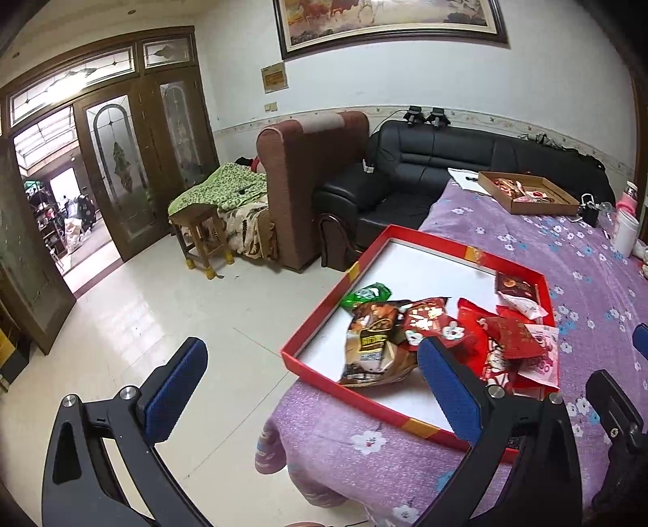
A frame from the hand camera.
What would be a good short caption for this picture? Snack packets in a living room
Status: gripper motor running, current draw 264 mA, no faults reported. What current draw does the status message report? 264 mA
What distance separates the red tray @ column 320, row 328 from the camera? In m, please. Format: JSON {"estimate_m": 0.26}
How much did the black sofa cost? The photo can't tell me that.
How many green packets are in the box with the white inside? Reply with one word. One
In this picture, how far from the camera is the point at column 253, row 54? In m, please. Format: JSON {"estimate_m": 1.87}
